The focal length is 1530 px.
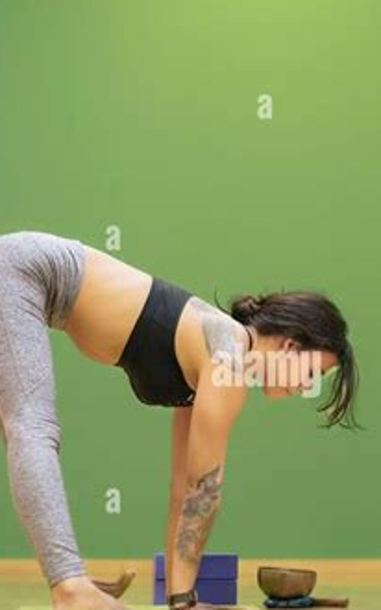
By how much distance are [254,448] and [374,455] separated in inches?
18.2

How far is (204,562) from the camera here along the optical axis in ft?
12.9

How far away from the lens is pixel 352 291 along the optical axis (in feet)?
19.3

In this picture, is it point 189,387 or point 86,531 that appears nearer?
point 189,387

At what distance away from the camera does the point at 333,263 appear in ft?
19.4

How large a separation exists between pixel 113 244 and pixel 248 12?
1.05 metres

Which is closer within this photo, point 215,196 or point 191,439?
point 191,439

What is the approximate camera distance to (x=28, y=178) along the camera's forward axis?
597 centimetres

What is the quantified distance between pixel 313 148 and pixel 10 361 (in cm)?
332

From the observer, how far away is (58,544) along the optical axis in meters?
2.66

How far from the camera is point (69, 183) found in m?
5.98

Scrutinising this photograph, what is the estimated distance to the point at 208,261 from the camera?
19.5 ft

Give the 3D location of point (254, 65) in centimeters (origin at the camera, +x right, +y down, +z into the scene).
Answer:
(25, -93, 601)

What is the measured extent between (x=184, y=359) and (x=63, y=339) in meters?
2.98

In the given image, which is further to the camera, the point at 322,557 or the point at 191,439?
the point at 322,557

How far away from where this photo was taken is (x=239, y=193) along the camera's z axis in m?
5.96

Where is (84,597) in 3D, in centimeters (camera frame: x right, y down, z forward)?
(-19, 53, 275)

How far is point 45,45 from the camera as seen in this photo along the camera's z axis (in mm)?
6040

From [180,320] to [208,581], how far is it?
1.20 meters

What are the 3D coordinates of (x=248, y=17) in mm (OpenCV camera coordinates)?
(229, -1116, 6036)

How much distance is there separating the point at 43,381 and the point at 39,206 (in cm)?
321
